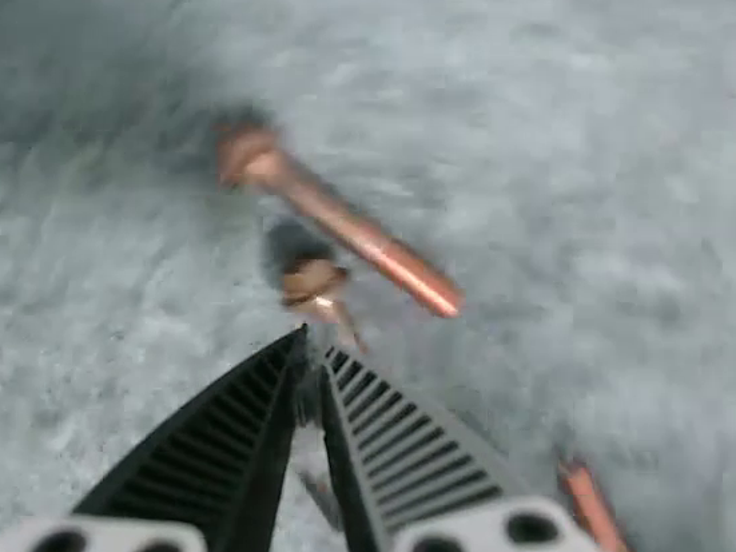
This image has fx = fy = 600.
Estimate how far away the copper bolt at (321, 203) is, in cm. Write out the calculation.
Real size ≈ 7.7 cm
Edge pixels: (220, 141), (457, 287)
Apparent size = √((457 - 220)² + (287 - 141)²) = 278 px
Distance = focal length × real size / apparent size = 600 × 7.7 / 278 = 16.6 cm
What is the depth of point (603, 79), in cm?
16.8
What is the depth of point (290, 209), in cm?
16.9
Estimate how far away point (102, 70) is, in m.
0.16
